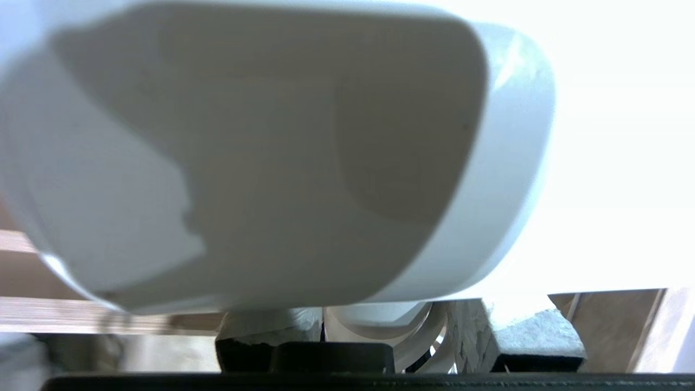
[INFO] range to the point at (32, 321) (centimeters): 25.0
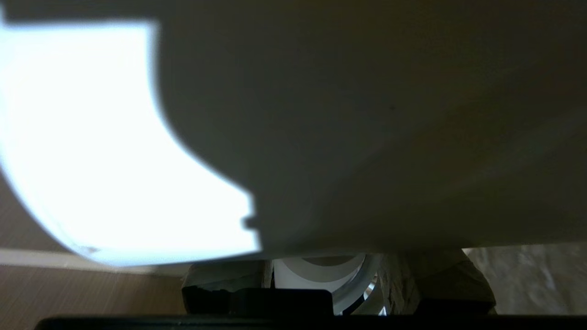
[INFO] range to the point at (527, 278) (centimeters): 27.9
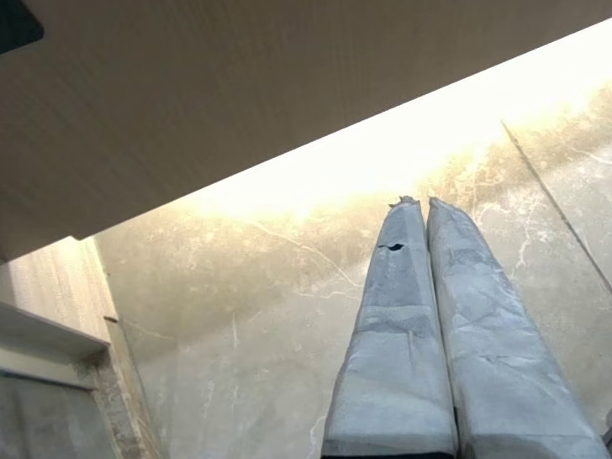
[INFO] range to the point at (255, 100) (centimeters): 46.1
